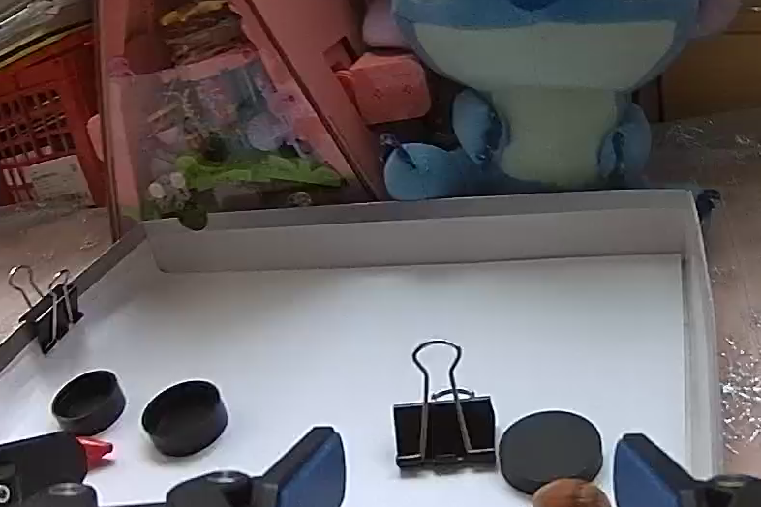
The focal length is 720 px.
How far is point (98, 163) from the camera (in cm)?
47.8
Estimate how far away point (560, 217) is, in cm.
32.8
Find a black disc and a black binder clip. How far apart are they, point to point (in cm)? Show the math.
Black disc: at (551, 446), depth ≈ 22.6 cm
Black binder clip: at (448, 429), depth ≈ 23.4 cm
Gap across the image ≈ 3.3 cm
Depth gap = 23.4 − 22.6 = 0.8 cm
Distance = √(gap across the image² + depth gap²) = √(3.3² + 0.8²) = 3.4 cm
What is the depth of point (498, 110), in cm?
33.6
